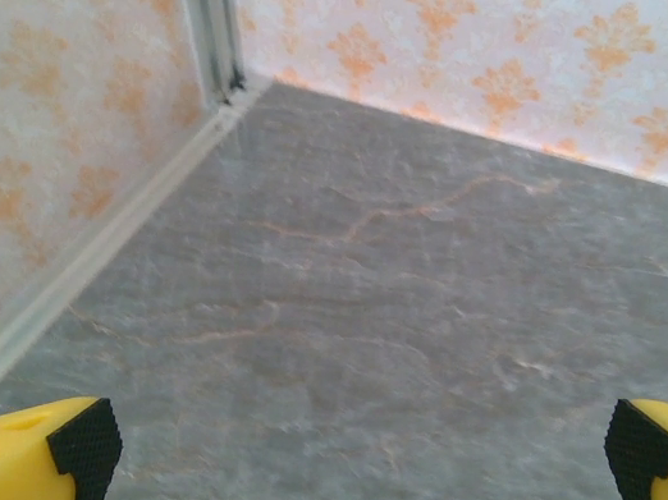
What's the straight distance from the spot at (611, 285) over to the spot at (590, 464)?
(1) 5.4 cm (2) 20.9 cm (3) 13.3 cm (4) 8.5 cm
(3)
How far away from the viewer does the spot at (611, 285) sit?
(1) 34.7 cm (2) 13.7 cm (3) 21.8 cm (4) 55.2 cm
(1)
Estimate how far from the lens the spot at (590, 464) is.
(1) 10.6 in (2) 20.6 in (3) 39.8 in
(1)
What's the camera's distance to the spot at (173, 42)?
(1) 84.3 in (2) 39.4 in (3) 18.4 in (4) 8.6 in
(3)
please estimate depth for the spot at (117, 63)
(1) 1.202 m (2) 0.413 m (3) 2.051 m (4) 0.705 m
(2)
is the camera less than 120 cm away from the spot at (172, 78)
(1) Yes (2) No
(1)
